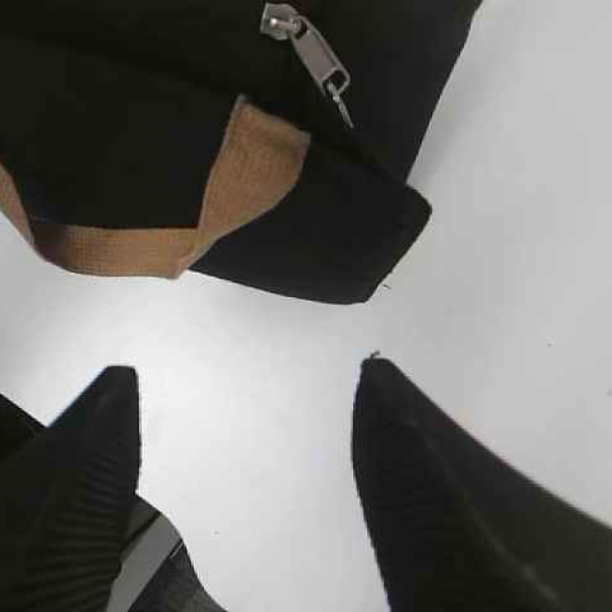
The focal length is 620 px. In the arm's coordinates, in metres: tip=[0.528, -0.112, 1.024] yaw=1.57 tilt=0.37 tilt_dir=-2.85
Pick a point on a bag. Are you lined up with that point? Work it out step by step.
Bag: at (157, 137)
Where the gripper would land: (285, 292)
Gap right in the picture: about -0.032 m
Gap up in the picture: about 0.062 m
Picture right, in the arm's axes = (cos(yaw), sin(yaw)) = (cos(1.57), sin(1.57)) = (0.001, 1.000)
Picture up, in the arm's axes = (-sin(yaw), cos(yaw)) = (-1.000, 0.001)
Move = gap right * picture right + gap up * picture up = -0.032 * (0.001, 1.000) + 0.062 * (-1.000, 0.001) = (-0.062, -0.032) m
New position = tip + move = (0.528, -0.112) + (-0.062, -0.032) = (0.466, -0.144) m
Distance to move = sqrt((-0.062)^2 + (-0.032)^2) = 0.070 m
Lined up (within 0.02 m)? 0.070 >= 0.02, so no
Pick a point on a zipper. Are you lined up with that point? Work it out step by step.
Zipper: at (282, 22)
Where the gripper would land: (285, 292)
Gap right in the picture: about 0.005 m
Gap up in the picture: about 0.082 m
Picture right, in the arm's axes = (cos(yaw), sin(yaw)) = (cos(1.57), sin(1.57)) = (0.001, 1.000)
Picture up, in the arm's axes = (-sin(yaw), cos(yaw)) = (-1.000, 0.001)
Move = gap right * picture right + gap up * picture up = 0.005 * (0.001, 1.000) + 0.082 * (-1.000, 0.001) = (-0.082, 0.005) m
New position = tip + move = (0.528, -0.112) + (-0.082, 0.005) = (0.446, -0.107) m
Distance to move = sqrt((-0.082)^2 + 0.005^2) = 0.082 m
Lined up (within 0.02 m)? 0.082 >= 0.02, so no
